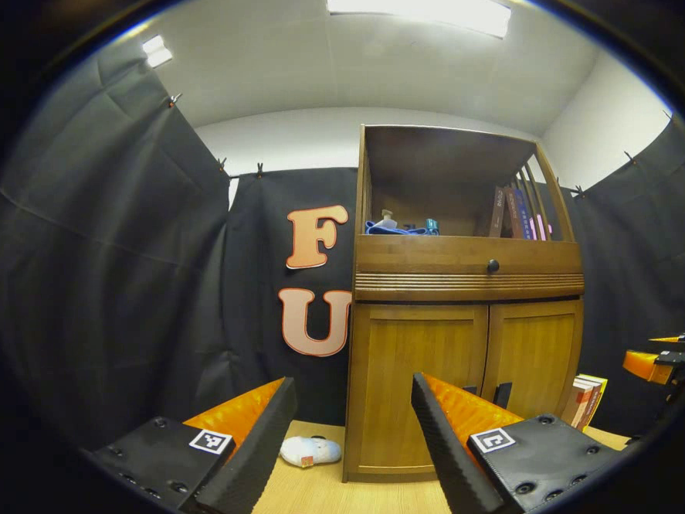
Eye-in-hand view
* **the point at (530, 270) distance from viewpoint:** 438 mm
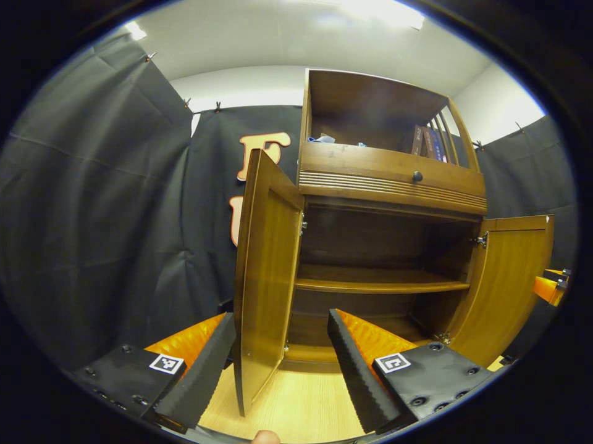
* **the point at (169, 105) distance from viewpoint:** 701 mm
